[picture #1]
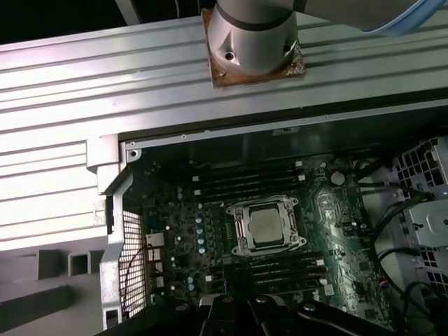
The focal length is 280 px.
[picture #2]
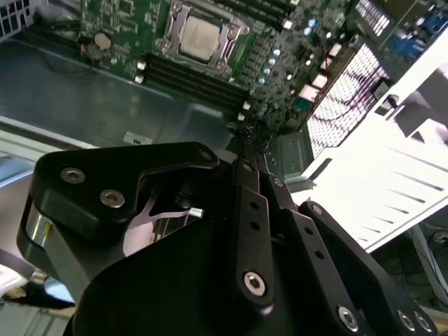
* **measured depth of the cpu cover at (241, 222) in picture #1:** 38.7cm
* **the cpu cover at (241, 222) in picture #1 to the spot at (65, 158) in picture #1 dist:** 30.3cm
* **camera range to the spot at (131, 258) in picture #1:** 29.2cm
